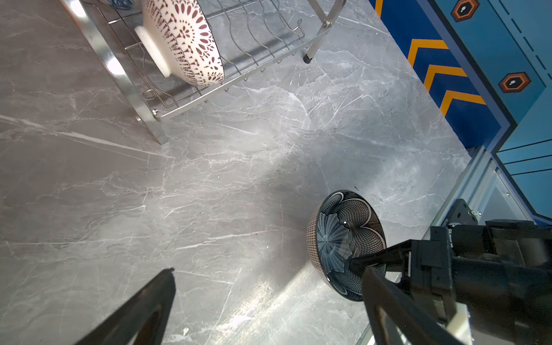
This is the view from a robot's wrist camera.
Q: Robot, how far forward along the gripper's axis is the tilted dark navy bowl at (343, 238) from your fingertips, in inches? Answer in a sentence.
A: In the gripper's forward direction, the gap from the tips to the tilted dark navy bowl at (343, 238) measures 5.4 in.
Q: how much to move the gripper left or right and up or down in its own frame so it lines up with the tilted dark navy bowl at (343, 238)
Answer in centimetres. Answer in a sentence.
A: To center the tilted dark navy bowl at (343, 238) on the tool axis, the gripper moves 10.2 cm to the right and 11.4 cm down.
